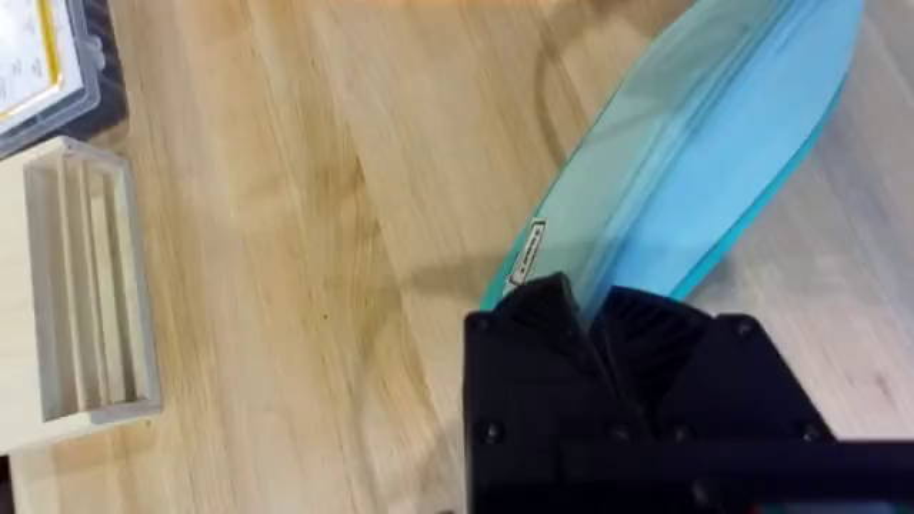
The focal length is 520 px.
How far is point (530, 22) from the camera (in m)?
0.324
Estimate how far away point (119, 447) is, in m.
0.342
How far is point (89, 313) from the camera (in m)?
0.326
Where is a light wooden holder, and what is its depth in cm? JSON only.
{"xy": [77, 354], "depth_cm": 31.3}
